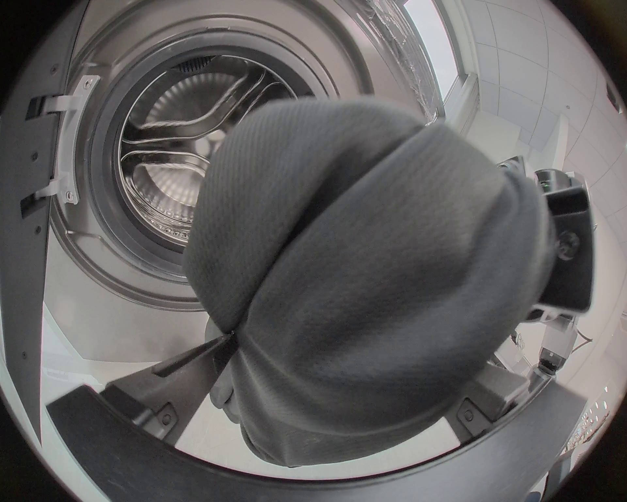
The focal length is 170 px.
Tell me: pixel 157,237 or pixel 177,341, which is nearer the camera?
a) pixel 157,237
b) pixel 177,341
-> a
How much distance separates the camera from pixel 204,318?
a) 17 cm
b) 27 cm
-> b
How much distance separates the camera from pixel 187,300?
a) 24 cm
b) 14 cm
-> a
